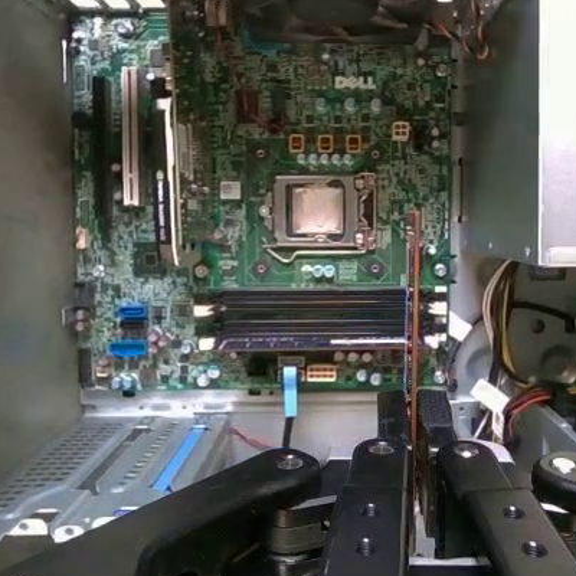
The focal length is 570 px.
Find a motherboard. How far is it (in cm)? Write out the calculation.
Location: (265, 185)
Edge pixels: (77, 203), (450, 203)
Span in pixels = 450 − 77 = 373 px
Real span ≈ 24.4 cm
Distance = focal length × real span ÷ span in pixels = 570 × 24.4 ÷ 373 = 37.3 cm
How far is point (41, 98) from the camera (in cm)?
33.4
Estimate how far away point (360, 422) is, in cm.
40.3
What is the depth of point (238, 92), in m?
0.368
